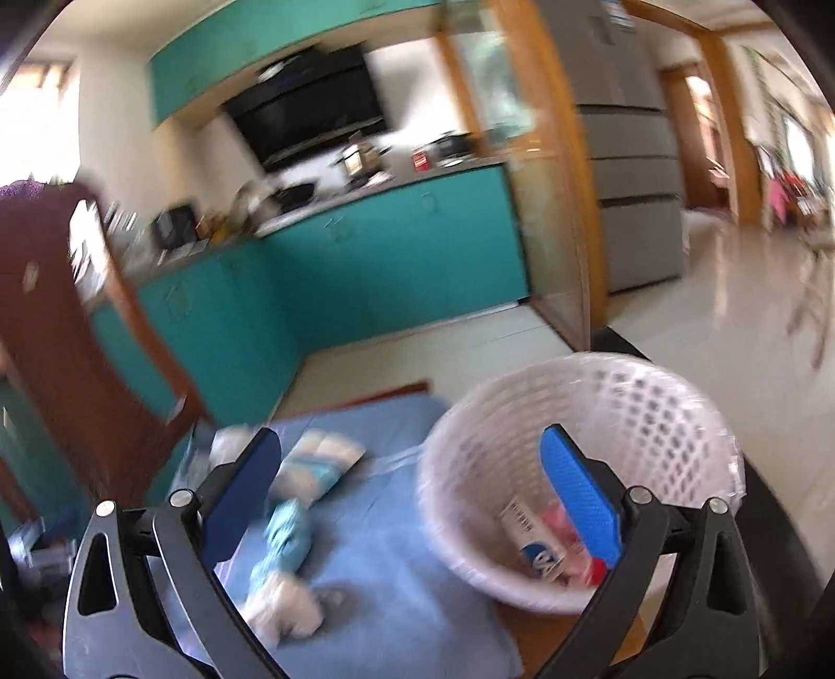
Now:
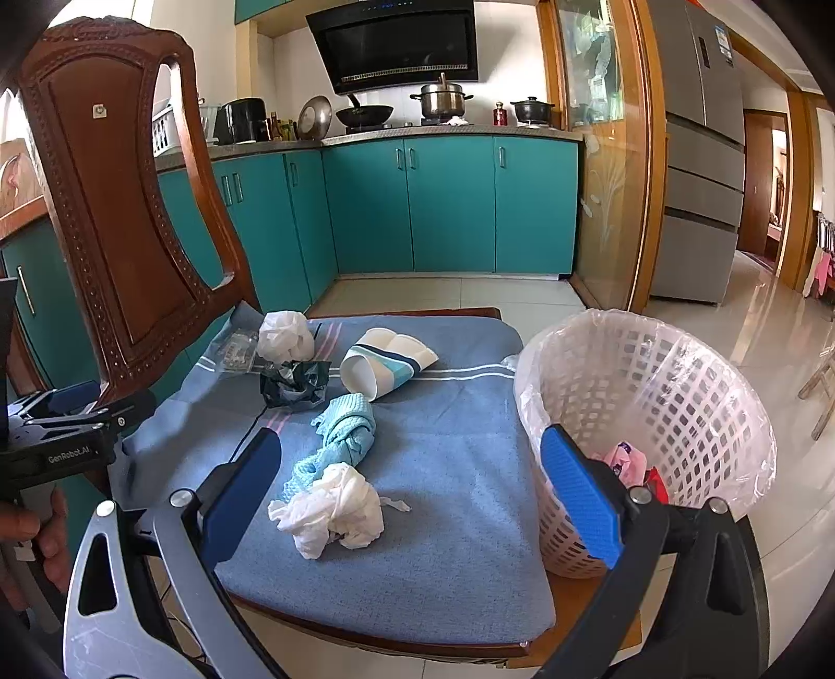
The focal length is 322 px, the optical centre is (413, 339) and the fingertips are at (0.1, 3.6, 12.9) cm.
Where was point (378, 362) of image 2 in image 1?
[304, 472]
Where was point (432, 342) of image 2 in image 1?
[361, 435]
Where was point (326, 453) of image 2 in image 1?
[270, 560]
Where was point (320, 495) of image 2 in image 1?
[261, 598]
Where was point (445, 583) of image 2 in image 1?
[377, 659]
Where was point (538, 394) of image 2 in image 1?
[436, 485]
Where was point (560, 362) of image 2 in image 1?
[487, 427]
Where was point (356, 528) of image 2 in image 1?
[296, 621]
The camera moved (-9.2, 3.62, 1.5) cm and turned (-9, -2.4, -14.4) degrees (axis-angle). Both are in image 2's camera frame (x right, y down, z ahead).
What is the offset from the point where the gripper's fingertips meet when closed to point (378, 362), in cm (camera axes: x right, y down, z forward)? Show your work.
In image 1: (304, 472)
Lens distortion: too large to triangulate
Estimated depth ≈ 30.6 cm
Right of the camera = (x − centre x) × depth / focal length = (378 − 413) × 30.6 / 322 = -3.3 cm
Down from the camera = (y − centre y) × depth / focal length = (362 − 339) × 30.6 / 322 = 2.2 cm
Offset = (right, down, depth) − fingertips = (-3.3, 2.2, 30.6) − (0.1, 3.6, 12.9) = (-3.4, -1.4, 17.7) cm
Is that point where the fingertips would close? no
